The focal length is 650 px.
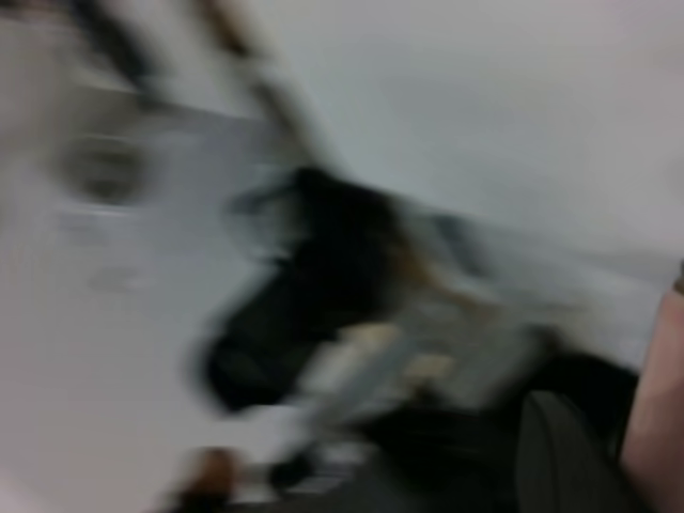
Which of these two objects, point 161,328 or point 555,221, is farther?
point 161,328

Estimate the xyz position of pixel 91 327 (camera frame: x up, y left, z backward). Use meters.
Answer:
(-0.124, 0.463, -1.239)

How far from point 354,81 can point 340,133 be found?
0.335 feet

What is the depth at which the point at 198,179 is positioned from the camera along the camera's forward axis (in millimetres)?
1346

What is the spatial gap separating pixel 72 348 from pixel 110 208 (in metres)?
0.30

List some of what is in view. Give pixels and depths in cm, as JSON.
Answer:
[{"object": "pink spoon", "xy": [658, 412], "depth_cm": 11.4}]

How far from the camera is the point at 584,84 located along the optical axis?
0.41 meters

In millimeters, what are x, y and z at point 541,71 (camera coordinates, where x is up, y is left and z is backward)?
(125, -134, -428)

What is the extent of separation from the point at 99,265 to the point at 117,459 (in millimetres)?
394

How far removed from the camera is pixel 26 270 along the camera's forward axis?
4.289 ft

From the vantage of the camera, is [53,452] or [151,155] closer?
[53,452]

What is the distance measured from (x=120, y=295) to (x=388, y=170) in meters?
0.76

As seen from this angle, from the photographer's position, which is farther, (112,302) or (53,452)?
(112,302)

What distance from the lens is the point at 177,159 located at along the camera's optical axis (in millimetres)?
1372

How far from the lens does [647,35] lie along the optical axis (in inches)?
13.71

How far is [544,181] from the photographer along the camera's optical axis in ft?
1.65

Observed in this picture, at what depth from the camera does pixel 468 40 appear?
0.46 metres

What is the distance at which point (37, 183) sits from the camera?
138.2 cm
